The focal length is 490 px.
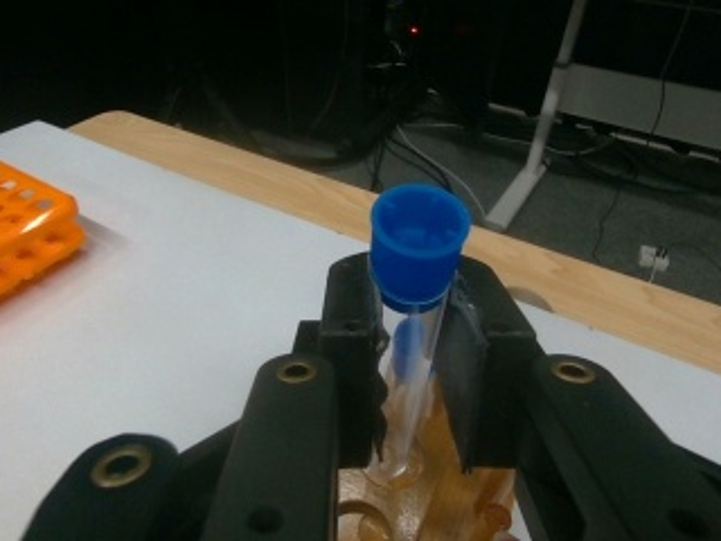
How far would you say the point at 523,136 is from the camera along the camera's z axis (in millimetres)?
1924

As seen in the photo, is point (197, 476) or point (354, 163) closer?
point (197, 476)

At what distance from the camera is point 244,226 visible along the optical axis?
40.8 centimetres

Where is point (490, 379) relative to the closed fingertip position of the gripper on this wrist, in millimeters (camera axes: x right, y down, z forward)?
(12, 10, -37)

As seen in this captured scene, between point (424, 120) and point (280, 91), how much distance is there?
2.383 ft

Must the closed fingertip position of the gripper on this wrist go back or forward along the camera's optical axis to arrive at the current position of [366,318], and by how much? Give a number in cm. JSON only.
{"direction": "back", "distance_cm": 3.6}

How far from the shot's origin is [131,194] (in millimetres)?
437

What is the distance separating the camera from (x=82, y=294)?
343 millimetres

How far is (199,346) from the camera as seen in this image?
0.312 metres

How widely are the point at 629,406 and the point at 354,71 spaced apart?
152.6 centimetres

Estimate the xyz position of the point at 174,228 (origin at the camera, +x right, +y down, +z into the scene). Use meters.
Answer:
(-0.153, -0.034, 0.402)

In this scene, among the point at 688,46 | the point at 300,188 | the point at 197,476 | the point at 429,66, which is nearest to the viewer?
the point at 197,476

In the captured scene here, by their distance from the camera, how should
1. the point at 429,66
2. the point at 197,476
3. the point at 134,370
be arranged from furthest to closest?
the point at 429,66 → the point at 134,370 → the point at 197,476

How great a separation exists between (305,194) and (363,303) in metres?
0.414

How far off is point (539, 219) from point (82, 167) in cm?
133.8

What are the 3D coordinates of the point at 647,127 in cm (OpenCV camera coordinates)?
(85.7, -42.8, 145.8)

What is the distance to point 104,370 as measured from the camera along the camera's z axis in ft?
0.968

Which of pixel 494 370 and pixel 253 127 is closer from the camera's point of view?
pixel 494 370

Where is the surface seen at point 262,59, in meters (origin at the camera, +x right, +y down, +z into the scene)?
(-0.301, -0.647, 1.495)

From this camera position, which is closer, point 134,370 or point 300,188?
point 134,370

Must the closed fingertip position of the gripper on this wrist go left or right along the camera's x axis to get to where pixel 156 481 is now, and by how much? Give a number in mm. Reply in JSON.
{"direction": "left", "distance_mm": 30}

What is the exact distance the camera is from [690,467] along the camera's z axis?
0.051 meters

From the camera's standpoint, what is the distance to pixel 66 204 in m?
0.344

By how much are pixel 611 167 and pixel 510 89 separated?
1.702 ft

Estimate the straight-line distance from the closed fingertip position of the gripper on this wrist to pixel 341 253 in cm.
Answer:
27.5

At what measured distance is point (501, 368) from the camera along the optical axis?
0.074 metres

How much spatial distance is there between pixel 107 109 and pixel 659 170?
1.842 m
